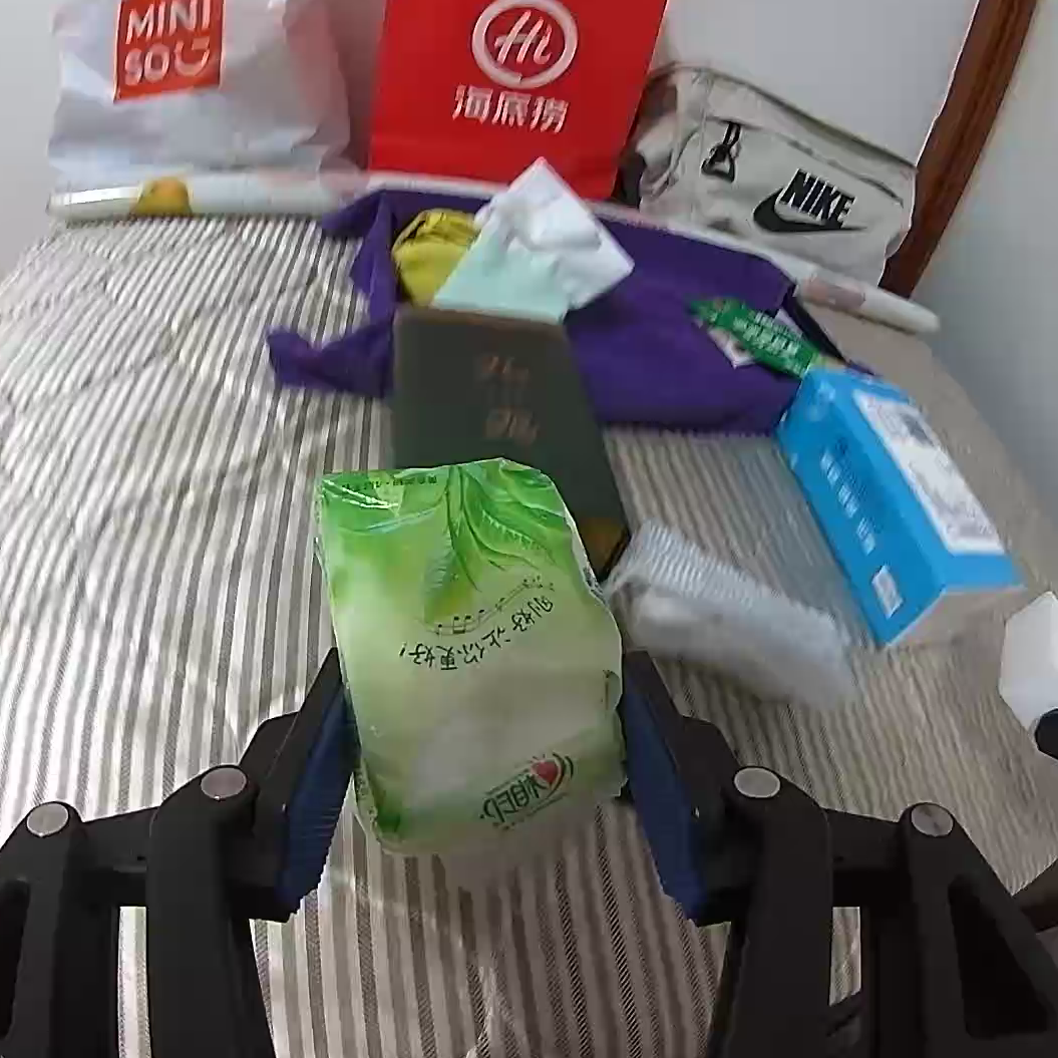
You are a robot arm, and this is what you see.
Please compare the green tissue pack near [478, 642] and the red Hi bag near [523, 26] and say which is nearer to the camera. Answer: The green tissue pack.
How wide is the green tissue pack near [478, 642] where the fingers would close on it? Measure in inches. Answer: 2.0in.
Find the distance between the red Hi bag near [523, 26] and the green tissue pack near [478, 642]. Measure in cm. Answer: 49.6cm.
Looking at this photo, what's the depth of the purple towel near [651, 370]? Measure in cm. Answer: 30.9cm.
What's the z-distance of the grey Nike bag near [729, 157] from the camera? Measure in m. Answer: 0.475m.
